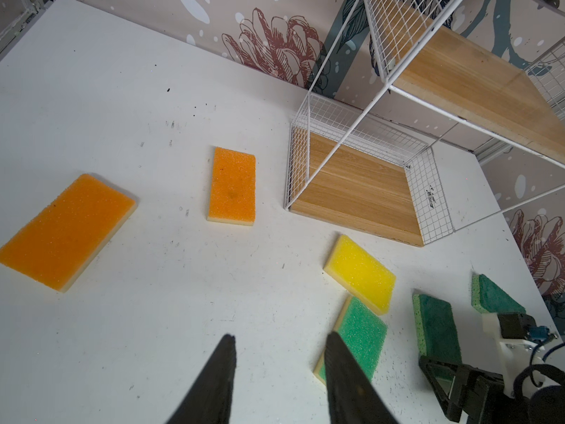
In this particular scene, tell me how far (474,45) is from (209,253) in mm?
473

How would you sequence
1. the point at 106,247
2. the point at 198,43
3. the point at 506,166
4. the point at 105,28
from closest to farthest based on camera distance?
the point at 106,247
the point at 105,28
the point at 198,43
the point at 506,166

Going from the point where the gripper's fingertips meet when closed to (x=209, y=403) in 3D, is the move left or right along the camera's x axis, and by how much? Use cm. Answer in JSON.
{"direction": "left", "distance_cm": 1.7}

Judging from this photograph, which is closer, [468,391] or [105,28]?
[468,391]

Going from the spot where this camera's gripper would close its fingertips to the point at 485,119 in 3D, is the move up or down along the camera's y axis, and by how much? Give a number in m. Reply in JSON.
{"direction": "up", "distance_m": 0.136}

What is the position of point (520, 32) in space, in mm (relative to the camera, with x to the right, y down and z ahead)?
(527, -372, 525)

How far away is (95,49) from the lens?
1.310ft

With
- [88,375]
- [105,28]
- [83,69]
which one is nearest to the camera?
[88,375]

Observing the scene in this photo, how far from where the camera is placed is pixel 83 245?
263mm

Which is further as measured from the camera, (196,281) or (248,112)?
(248,112)

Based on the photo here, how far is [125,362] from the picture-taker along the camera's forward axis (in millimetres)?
251

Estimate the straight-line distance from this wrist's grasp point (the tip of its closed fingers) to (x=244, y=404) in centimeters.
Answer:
24.2

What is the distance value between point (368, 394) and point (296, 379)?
285 millimetres

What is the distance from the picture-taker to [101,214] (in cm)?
28.2

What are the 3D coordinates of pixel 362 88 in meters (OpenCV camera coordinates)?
(0.213, -0.308, 0.632)

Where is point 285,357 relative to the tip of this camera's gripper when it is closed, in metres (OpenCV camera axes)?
(0.005, 0.127, 0.217)

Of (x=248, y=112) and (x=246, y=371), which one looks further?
(x=248, y=112)

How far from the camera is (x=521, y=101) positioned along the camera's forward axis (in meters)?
0.301

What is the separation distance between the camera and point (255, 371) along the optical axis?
29.3cm

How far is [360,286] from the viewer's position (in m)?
0.379

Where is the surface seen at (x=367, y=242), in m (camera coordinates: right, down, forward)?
(0.157, 0.052, 0.449)

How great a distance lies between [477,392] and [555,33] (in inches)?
28.31

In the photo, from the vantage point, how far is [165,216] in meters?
0.328

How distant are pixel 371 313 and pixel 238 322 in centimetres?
20.0

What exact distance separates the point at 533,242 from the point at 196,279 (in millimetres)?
878

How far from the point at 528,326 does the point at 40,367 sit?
554 mm

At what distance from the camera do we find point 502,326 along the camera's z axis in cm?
31.9
